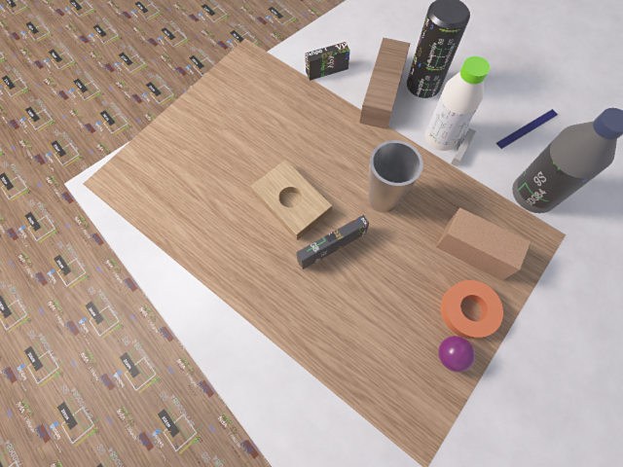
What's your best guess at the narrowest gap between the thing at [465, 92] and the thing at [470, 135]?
0.5 centimeters
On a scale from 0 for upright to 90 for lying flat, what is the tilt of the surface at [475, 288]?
90°
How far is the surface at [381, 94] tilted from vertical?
90°
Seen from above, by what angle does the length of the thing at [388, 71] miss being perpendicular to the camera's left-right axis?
18°
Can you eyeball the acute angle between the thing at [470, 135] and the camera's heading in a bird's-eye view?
31°
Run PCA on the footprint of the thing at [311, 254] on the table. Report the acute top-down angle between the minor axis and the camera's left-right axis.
60°
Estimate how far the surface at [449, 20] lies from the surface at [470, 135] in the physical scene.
15.6 centimeters
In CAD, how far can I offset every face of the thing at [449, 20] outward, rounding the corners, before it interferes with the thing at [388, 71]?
1.0 centimeters
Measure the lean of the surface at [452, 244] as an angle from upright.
0°
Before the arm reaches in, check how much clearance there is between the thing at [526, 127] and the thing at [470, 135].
3.5 centimeters
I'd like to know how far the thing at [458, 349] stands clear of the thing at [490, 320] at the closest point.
0.6 centimeters
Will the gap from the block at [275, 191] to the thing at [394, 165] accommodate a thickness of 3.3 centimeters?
Yes
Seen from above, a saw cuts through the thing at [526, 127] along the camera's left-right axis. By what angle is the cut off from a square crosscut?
59°
